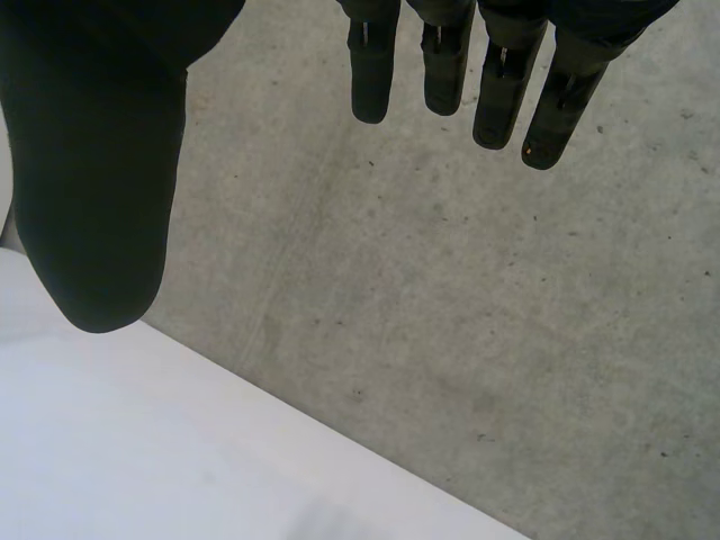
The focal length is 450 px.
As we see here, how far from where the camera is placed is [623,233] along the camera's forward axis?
0.628 m

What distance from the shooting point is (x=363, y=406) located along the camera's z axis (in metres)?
0.730

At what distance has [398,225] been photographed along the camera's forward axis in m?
0.705

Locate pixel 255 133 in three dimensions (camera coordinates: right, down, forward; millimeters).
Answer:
(-171, -227, 757)

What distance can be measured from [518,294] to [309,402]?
0.383 m

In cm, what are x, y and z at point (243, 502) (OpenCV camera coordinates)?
(-13.6, 28.5, 53.1)

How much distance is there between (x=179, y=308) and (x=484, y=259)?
53.9 cm

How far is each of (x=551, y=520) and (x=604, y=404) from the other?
0.646 feet

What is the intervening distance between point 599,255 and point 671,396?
0.221m

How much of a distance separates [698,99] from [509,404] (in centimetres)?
50.3

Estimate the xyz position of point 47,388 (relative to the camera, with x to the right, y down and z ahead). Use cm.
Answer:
(-40.5, 16.1, 57.7)

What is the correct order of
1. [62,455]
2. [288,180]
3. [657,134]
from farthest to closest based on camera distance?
[288,180] → [657,134] → [62,455]

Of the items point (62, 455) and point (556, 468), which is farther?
point (556, 468)

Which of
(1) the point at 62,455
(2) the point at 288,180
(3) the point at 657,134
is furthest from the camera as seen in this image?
(2) the point at 288,180

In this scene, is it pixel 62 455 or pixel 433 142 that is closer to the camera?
pixel 62 455

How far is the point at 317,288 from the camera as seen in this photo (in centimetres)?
74.1

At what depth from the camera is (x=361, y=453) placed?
70.8 cm

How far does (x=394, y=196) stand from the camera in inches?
27.76

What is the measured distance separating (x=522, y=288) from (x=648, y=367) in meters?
0.204

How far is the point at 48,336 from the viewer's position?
2.221 ft

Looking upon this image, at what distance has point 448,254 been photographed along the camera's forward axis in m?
0.688

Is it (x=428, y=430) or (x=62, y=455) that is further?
(x=428, y=430)

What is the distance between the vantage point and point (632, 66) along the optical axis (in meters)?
0.617
